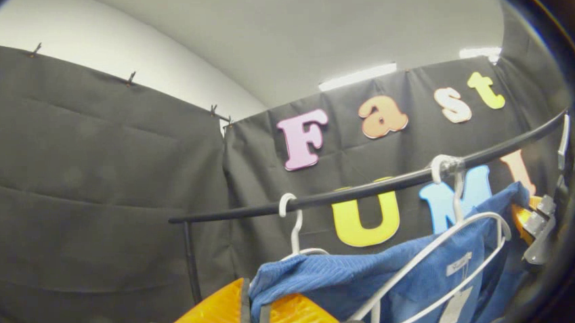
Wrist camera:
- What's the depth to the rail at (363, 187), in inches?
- About 10.3 in.
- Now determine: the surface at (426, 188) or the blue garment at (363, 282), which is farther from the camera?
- The surface at (426, 188) lies farther out.
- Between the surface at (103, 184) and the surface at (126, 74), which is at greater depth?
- The more distant is the surface at (126, 74).
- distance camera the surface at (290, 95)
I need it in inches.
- It's roughly 122.0 in from the lens.
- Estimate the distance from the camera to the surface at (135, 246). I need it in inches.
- Its depth is about 24.1 in.
